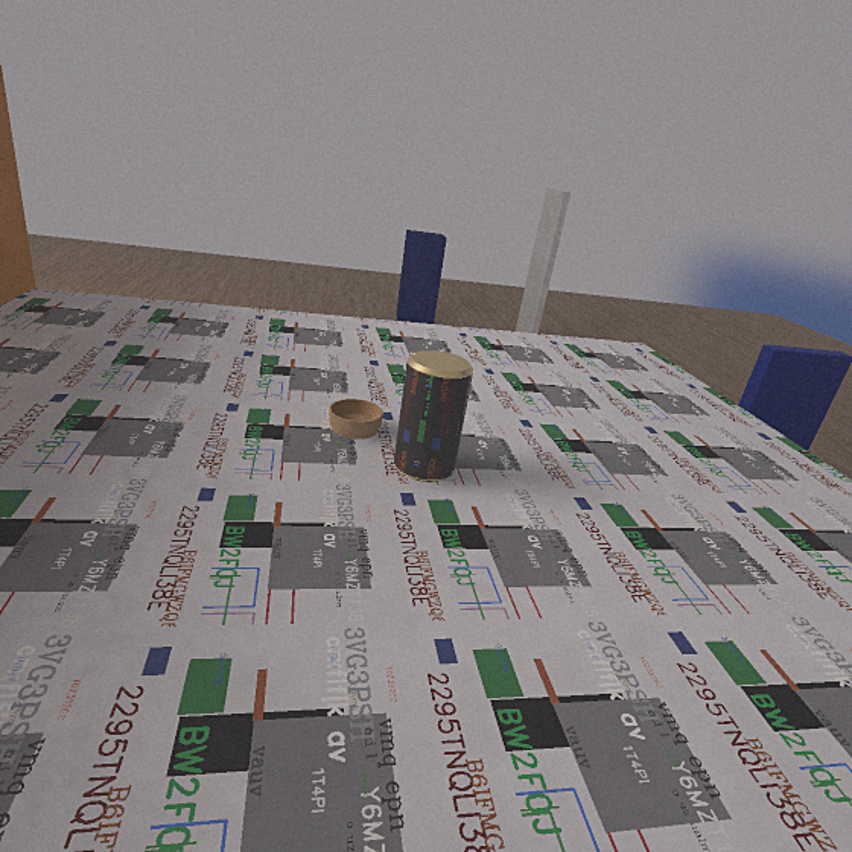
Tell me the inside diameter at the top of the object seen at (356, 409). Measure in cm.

5.8

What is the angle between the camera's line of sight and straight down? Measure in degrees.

64

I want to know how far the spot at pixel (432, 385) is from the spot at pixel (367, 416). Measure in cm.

17.5

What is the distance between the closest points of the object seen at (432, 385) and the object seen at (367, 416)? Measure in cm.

4.5

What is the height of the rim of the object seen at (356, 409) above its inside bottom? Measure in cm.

1.8

